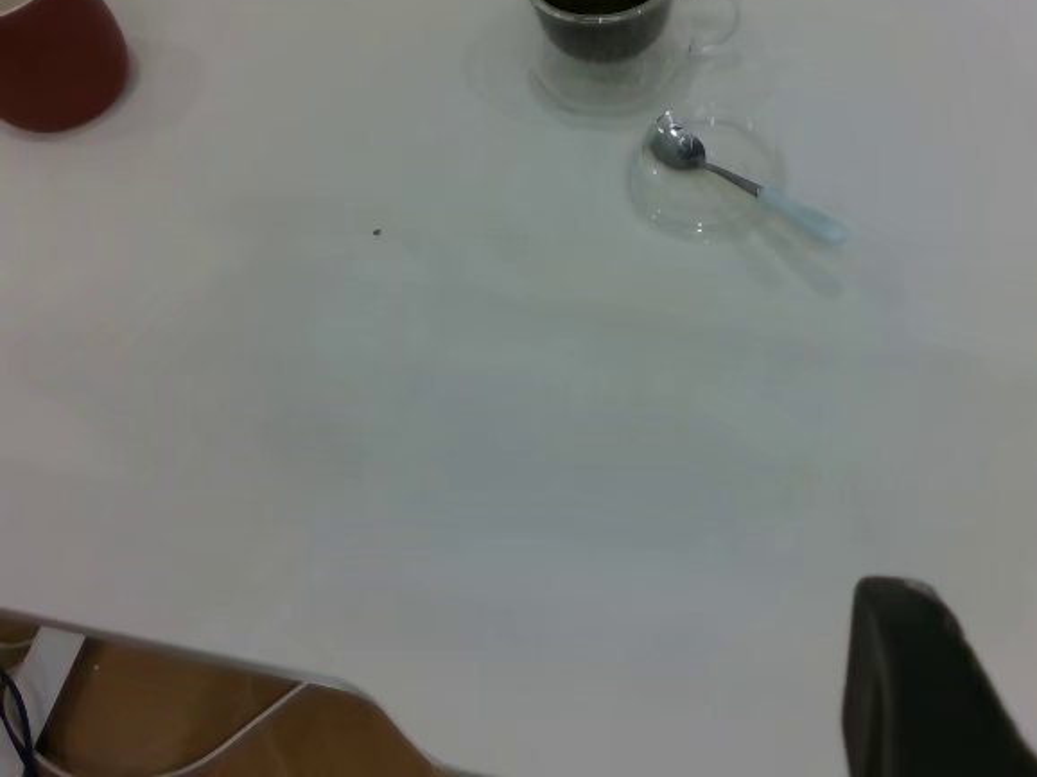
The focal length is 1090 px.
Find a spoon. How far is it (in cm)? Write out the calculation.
Location: (675, 148)
Opposite edges: (652, 129), (829, 243)
Apparent size = √((829 − 652)² + (243 − 129)²) = 211 px
Physical size ≈ 11.7 cm
Depth = focal length × physical size ÷ apparent size = 1090 × 11.7 ÷ 211 = 60.4 cm
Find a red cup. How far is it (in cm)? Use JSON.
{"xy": [65, 63], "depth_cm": 61.1}
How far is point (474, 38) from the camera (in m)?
0.665
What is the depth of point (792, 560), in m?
0.475
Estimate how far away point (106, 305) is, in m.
0.583
